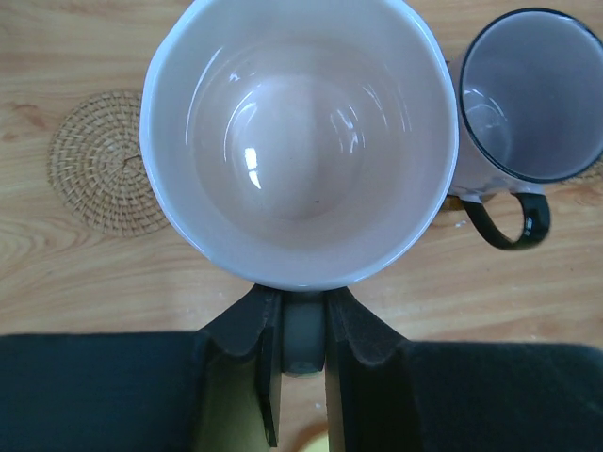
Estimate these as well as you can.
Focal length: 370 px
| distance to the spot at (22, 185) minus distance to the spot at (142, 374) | 211 millimeters |
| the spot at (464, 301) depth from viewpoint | 275 millimeters |
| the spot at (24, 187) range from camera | 243 millimeters |
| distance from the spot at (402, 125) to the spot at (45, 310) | 255 millimeters |
